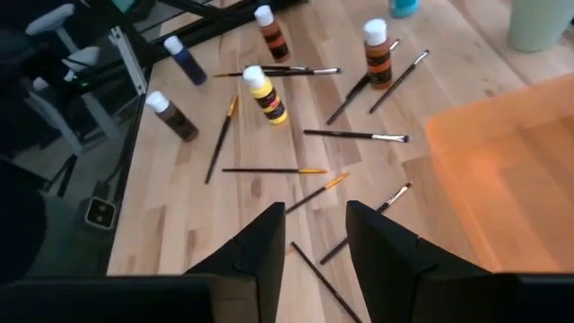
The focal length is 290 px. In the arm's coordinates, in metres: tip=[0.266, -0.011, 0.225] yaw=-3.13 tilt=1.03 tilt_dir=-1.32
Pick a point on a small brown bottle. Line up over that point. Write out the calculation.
Small brown bottle: pixel (166, 109)
Where the gripper would land: (389, 310)
Gap right in the image ≈ -0.276 m
Gap up in the image ≈ 0.282 m
Image right, in the arm's axes = (cos(yaw), sin(yaw)) = (cos(-3.13), sin(-3.13)) = (-1.000, -0.012)
Image up, in the arm's axes = (-sin(yaw), cos(yaw)) = (0.012, -1.000)
Move = gap right × image right + gap up × image up = -0.276 × (-1.000, -0.012) + 0.282 × (0.012, -1.000) = (0.279, -0.279) m
Target = tip + move = (0.266, -0.011) + (0.279, -0.279) = (0.545, -0.290) m
Length of the move = √(0.279² + (-0.279)²) = 0.395 m
Lined up already (within 0.02 m)? 0.395 ≥ 0.02, so no
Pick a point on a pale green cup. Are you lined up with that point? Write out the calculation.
Pale green cup: pixel (541, 17)
Where the gripper would land: (389, 310)
Gap right in the image ≈ 0.234 m
Gap up in the image ≈ 0.292 m
Image right, in the arm's axes = (cos(yaw), sin(yaw)) = (cos(-3.13), sin(-3.13)) = (-1.000, -0.012)
Image up, in the arm's axes = (-sin(yaw), cos(yaw)) = (0.012, -1.000)
Move = gap right × image right + gap up × image up = 0.234 × (-1.000, -0.012) + 0.292 × (0.012, -1.000) = (-0.230, -0.295) m
Target = tip + move = (0.266, -0.011) + (-0.230, -0.295) = (0.036, -0.306) m
Length of the move = √((-0.230)² + (-0.295)²) = 0.374 m
Lined up (within 0.02 m)? 0.374 ≥ 0.02, so no
